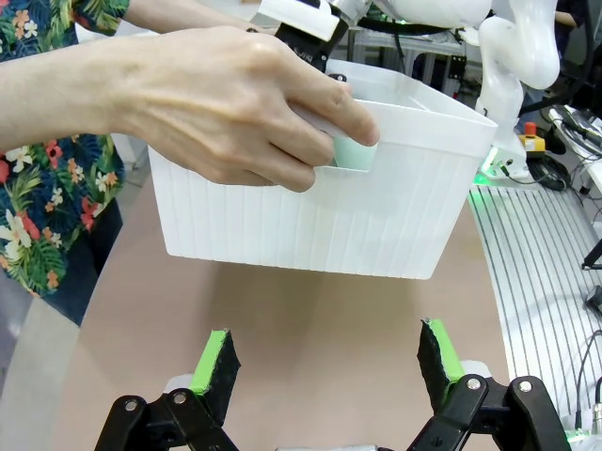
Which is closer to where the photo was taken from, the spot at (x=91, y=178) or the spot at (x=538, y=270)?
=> That's the spot at (x=91, y=178).
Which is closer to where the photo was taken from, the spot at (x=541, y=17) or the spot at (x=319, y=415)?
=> That's the spot at (x=319, y=415).
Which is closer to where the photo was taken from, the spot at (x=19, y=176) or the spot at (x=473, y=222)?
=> That's the spot at (x=19, y=176).
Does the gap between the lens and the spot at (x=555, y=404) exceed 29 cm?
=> Yes
